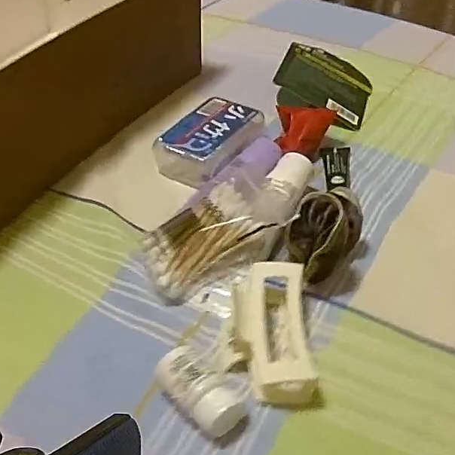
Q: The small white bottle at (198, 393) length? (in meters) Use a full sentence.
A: The estimated length of the small white bottle at (198, 393) is 0.053 m.
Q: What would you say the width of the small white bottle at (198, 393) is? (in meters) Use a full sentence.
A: The physical width of the small white bottle at (198, 393) comes out to 0.027 m.
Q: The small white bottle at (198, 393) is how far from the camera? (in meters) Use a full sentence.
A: Along the camera's viewing axis, the small white bottle at (198, 393) is 0.282 m out.
